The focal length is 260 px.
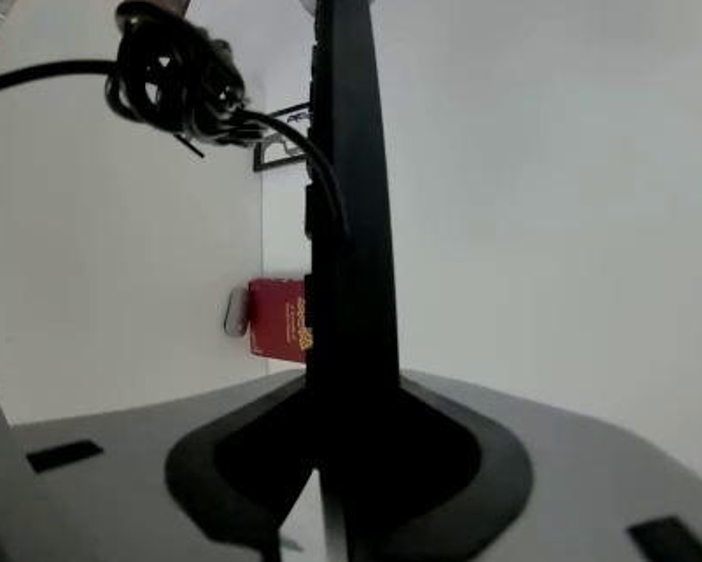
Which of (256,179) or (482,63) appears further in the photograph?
(256,179)

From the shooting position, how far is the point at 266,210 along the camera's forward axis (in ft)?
2.003

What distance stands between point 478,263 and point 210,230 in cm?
51.3

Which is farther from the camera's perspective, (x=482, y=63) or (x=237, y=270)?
(x=237, y=270)

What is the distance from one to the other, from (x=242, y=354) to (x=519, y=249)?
591 mm

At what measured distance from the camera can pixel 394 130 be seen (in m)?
0.453

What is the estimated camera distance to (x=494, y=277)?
1.357ft

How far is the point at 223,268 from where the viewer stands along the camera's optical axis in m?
0.526

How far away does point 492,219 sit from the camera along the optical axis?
0.405 m

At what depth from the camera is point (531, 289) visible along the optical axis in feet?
1.285

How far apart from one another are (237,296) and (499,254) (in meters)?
0.519

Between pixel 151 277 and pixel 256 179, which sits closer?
pixel 151 277

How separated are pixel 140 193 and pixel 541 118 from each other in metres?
0.705

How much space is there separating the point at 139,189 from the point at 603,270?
0.771m

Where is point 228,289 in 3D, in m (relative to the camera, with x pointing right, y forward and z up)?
(-0.259, 0.536, -0.023)

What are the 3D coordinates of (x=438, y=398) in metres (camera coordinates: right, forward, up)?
(0.029, 0.085, -0.040)

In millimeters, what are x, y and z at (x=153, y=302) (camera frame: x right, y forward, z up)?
(-329, 386, -43)

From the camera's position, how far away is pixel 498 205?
39.9cm

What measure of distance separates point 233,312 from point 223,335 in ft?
0.171

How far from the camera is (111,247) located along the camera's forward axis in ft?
1.048

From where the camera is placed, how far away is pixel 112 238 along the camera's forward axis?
0.321 meters
